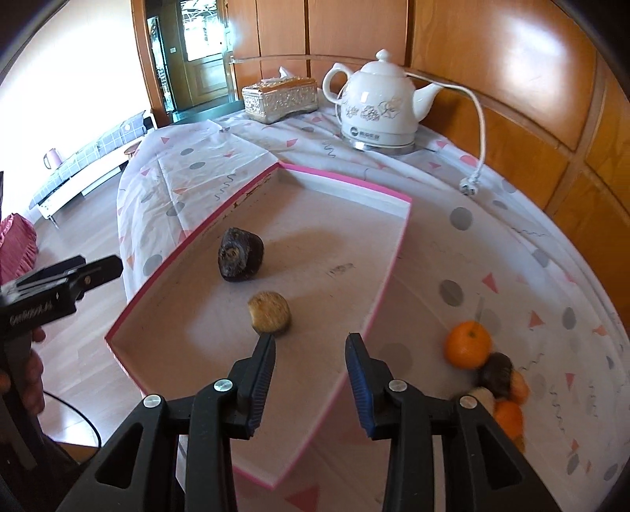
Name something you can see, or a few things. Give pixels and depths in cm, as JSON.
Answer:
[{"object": "white kettle", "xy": [378, 104], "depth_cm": 31.3}, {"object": "orange", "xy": [467, 344], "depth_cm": 15.2}, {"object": "ornate tissue box", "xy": [280, 99], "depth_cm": 47.0}, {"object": "dark wrinkled fruit", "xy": [239, 255], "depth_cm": 20.6}]

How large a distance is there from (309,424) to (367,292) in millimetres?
122

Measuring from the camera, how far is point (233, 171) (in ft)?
1.165

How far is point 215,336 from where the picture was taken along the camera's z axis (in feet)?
0.621

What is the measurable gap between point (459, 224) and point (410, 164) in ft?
0.515

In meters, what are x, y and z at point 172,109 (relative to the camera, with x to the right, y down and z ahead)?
(-2.285, -2.756, 2.851)

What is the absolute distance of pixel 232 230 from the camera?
21.4 centimetres

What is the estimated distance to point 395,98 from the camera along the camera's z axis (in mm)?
300

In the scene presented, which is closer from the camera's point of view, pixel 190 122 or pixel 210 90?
pixel 190 122

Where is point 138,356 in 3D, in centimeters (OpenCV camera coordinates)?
(-15.9, 7.6, 17.4)

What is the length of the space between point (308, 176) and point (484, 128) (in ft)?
0.902

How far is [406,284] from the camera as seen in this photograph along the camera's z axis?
21.7 cm

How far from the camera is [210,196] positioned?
314 millimetres

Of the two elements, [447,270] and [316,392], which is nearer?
[316,392]

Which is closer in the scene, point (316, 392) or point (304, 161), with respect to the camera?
point (316, 392)

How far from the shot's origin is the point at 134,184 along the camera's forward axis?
1.257ft

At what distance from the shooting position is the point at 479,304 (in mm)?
204

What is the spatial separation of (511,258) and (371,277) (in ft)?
0.665
